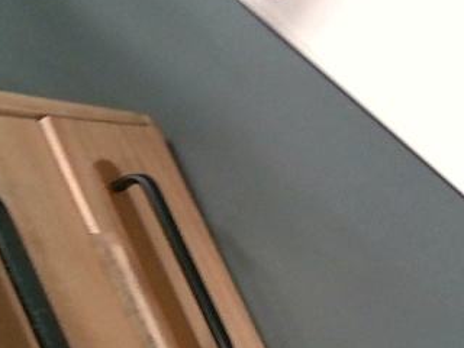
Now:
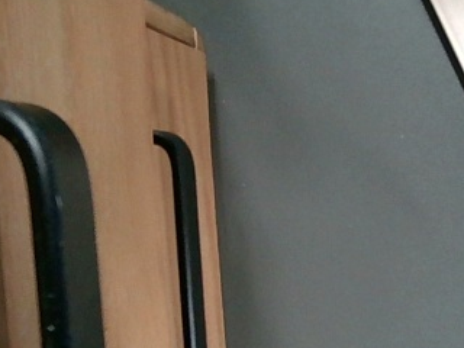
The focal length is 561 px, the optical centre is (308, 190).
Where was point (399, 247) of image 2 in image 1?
[331, 196]
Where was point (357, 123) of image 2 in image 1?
[270, 128]
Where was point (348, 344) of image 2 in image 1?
[328, 278]
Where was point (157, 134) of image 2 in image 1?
[130, 176]
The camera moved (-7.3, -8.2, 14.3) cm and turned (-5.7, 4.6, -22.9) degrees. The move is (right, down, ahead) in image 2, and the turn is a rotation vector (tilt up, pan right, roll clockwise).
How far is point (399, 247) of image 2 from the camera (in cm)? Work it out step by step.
Match in image 1: (331, 196)
Lens distortion: small
Corrected for the turn = (331, 196) rotated by (5.7, -4.6, 22.9) degrees = (294, 141)
Disparity in y = 141 - 247 = -106 px
Pixels from centre = 141 - 190 = -49 px
Depth = (focal length · move down - pixels from centre · move ahead) / disparity = (561 · (-8.2) - (-49) · 14.3) / (-106) = (-4600.2 - (-700.7)) / (-106) = -3899.5 / (-106) = 36.8 cm
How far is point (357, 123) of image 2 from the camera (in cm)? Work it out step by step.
Match in image 1: (270, 128)
Lens distortion: small
Corrected for the turn = (270, 128) rotated by (5.7, -4.6, 22.9) degrees = (264, 52)
Disparity in x = 264 - 357 = -93 px
Pixels from centre = 264 - 308 = -44 px
Depth = (focal length · move right - pixels from centre · move ahead) / disparity = (561 · (-7.3) - (-44) · 14.3) / (-93) = (-4095.3 - (-629.2)) / (-93) = -3466.1 / (-93) = 37.3 cm
